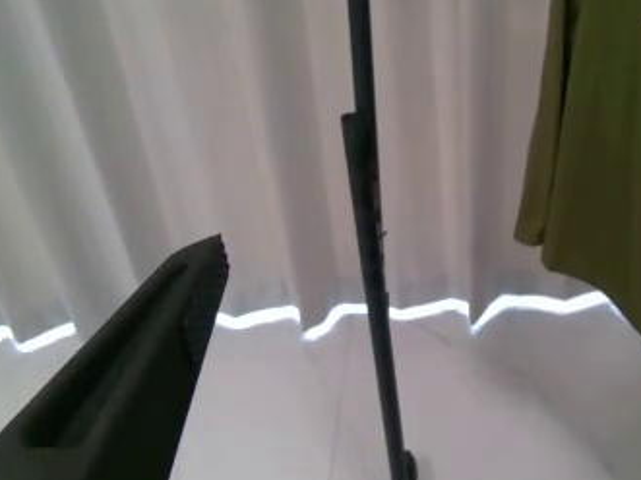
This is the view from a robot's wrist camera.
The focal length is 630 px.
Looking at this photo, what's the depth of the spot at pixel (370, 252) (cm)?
The spot at pixel (370, 252) sits about 70.1cm away.
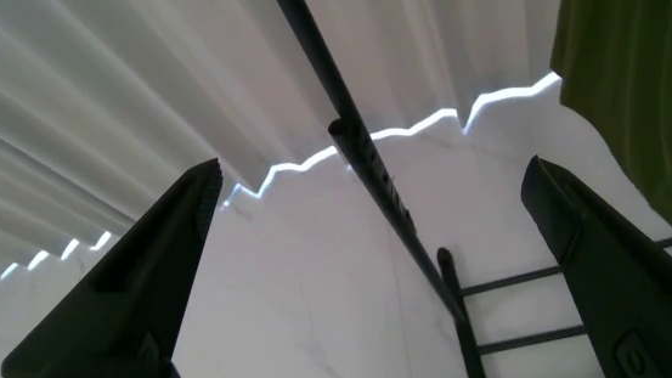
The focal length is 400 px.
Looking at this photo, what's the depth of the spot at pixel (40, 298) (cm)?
The spot at pixel (40, 298) sits about 167.4cm away.
